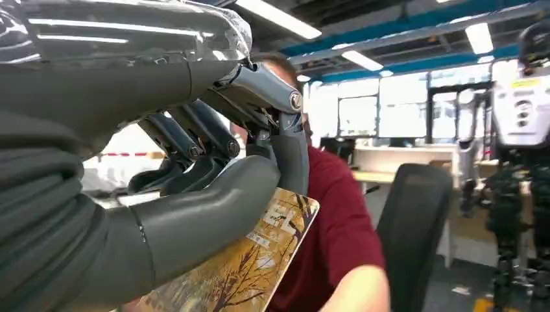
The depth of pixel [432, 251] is 522 mm.
